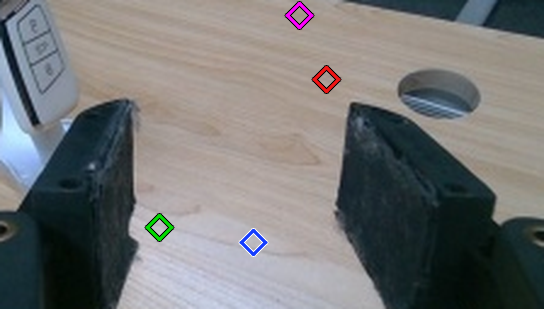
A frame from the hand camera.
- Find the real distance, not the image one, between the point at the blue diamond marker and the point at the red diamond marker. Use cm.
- ~14.2 cm.
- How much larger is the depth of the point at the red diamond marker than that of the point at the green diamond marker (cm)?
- ~8.3 cm.
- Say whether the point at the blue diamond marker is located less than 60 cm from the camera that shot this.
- Yes.
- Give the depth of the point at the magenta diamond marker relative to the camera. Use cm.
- ~42.8 cm.
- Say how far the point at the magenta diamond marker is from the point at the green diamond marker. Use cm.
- ~22.3 cm.
